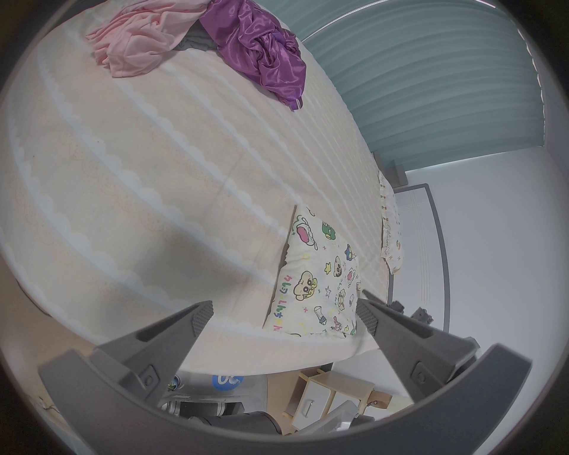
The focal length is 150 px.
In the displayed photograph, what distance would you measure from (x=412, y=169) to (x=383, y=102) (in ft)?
2.75

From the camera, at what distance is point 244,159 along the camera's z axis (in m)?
0.22

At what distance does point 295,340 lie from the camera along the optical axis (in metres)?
0.24

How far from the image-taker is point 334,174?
1.446ft

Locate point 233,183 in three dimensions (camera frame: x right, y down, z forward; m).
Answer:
(-0.067, -0.061, 0.199)

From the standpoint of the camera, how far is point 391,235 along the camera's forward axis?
833 millimetres

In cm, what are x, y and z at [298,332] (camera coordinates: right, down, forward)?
(2.2, 15.4, 19.9)

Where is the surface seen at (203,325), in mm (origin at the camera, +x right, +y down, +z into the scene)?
(-52, 64, 83)

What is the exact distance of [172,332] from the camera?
0.170 feet

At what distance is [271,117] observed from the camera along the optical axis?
0.27 meters

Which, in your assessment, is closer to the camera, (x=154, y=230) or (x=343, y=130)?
(x=154, y=230)

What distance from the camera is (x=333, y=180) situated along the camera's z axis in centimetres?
42.8

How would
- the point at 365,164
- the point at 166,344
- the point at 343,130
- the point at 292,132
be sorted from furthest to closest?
the point at 365,164, the point at 343,130, the point at 292,132, the point at 166,344

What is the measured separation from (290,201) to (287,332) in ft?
0.70

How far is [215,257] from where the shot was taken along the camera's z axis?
16.7cm

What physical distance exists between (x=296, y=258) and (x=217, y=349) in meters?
0.16

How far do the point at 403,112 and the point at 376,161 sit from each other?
58.6 cm

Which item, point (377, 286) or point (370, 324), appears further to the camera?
point (377, 286)

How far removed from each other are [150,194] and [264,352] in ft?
0.83

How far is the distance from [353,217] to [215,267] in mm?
470

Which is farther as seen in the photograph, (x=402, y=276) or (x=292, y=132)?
(x=402, y=276)

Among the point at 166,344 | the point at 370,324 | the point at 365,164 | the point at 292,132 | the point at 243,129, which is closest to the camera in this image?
the point at 166,344

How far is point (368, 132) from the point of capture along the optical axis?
1.27 m
